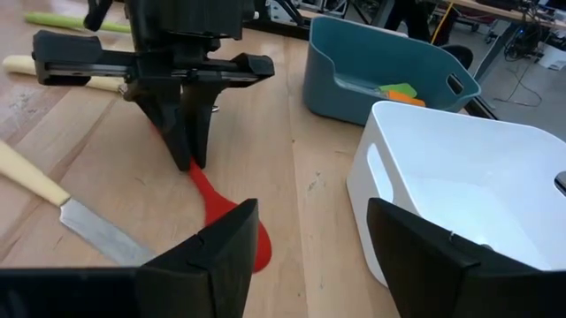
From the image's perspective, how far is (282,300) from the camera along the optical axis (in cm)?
19.0

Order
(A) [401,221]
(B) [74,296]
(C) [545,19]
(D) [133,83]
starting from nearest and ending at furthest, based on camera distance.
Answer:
(B) [74,296], (A) [401,221], (D) [133,83], (C) [545,19]

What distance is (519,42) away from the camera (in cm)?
260.4

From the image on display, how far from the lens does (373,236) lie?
0.10m

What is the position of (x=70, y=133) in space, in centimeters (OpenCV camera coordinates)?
(-19.2, -2.2, 25.3)

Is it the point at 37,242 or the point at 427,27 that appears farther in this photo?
the point at 427,27

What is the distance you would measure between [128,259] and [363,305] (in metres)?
0.16

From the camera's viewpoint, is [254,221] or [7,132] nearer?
[254,221]

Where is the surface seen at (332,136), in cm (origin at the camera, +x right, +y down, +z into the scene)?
(5.7, -2.6, 33.6)

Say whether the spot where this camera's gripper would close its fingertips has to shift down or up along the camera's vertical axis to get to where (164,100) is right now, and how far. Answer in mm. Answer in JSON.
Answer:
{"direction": "up", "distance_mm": 66}

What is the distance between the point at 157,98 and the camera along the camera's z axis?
226mm

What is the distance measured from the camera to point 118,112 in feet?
0.94

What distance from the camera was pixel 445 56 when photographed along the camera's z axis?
0.40 meters

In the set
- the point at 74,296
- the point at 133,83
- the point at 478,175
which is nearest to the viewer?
the point at 74,296

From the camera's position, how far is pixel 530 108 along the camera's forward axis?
2.60 metres

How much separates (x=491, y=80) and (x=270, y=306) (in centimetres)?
354.8

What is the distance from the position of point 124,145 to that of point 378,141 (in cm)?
22.3

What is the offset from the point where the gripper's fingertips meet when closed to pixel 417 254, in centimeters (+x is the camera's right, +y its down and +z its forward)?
(2.4, 0.6, -3.7)

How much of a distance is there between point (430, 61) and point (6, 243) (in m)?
0.50

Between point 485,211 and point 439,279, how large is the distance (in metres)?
0.29

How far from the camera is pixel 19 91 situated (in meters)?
0.28

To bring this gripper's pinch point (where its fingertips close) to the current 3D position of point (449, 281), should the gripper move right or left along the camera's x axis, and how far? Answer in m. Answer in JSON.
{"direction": "right", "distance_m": 0.025}

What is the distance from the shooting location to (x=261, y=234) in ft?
0.73

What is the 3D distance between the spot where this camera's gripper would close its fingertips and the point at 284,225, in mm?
131

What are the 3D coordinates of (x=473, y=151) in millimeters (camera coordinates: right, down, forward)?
(197, -7, 295)

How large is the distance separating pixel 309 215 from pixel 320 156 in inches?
3.12

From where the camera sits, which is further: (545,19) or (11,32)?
(545,19)
